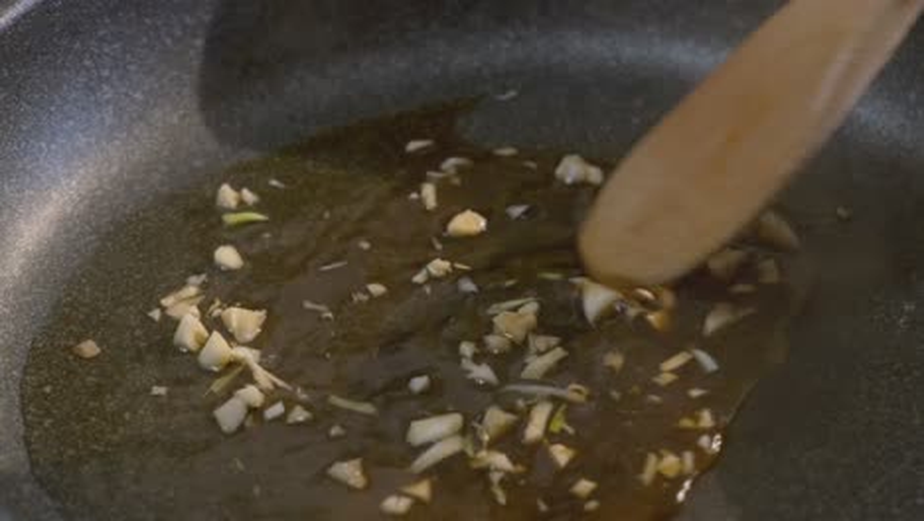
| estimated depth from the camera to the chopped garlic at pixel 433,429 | 373 millimeters. |
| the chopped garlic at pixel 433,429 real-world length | 11 millimeters. |
